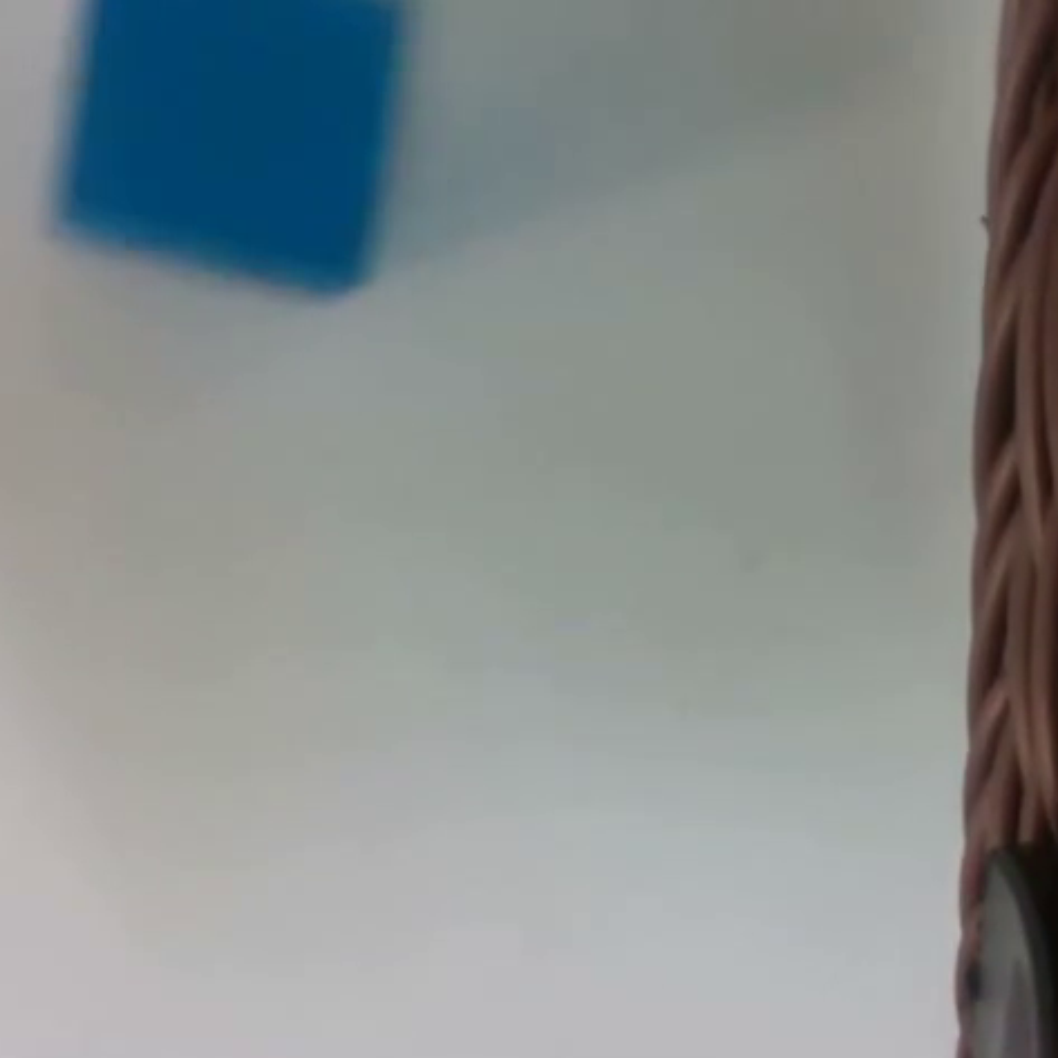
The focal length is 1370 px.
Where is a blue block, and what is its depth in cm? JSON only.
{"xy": [233, 133], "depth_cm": 25.8}
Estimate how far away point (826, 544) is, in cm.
32.1
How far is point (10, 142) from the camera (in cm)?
25.8
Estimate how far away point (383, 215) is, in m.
0.281
